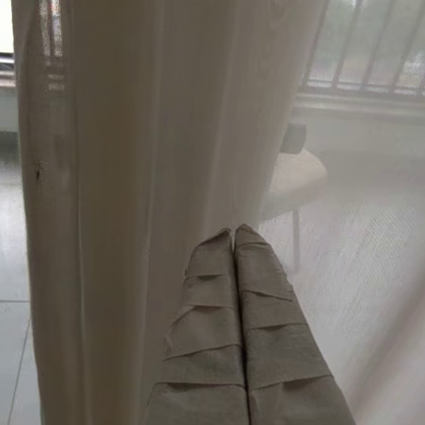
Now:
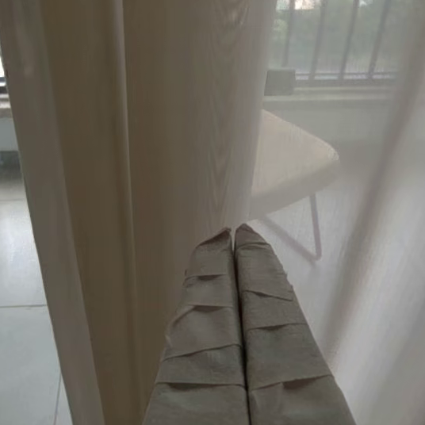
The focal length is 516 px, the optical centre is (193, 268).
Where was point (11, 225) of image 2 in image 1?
out of view
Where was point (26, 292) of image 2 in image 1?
out of view
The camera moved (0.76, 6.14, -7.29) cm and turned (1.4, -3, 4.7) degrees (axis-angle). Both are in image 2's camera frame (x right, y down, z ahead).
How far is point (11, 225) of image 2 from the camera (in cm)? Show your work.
In image 1: out of view, so can't triangulate
Depth ≈ 187.9 cm
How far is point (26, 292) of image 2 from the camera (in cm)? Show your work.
In image 1: out of view, so can't triangulate
Depth ≈ 163.5 cm
